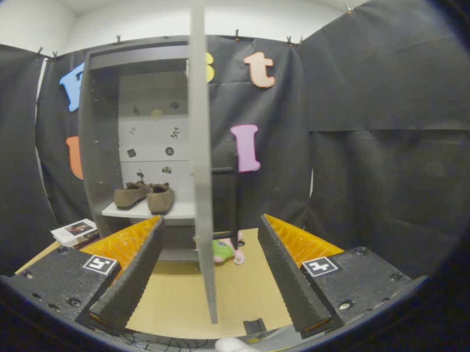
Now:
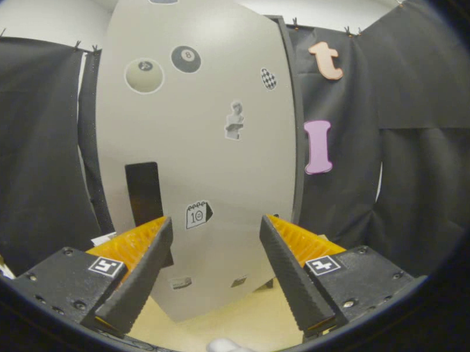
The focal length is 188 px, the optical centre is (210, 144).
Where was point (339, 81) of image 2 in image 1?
[270, 89]
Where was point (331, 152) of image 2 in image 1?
[258, 153]
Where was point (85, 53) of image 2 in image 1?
[46, 59]
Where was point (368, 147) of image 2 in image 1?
[298, 149]
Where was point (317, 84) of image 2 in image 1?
[248, 92]
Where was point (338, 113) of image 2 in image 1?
[266, 118]
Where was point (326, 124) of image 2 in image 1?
[254, 127]
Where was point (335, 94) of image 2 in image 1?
[265, 100]
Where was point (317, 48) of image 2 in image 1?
[252, 58]
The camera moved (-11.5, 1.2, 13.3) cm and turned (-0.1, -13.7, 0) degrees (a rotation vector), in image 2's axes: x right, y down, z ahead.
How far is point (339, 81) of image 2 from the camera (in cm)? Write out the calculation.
Same point in image 1: (270, 89)
Lens distortion: too large to triangulate
Depth ≈ 80.0 cm
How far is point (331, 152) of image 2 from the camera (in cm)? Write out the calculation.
Same point in image 1: (258, 153)
Lens distortion: too large to triangulate
Depth ≈ 85.5 cm
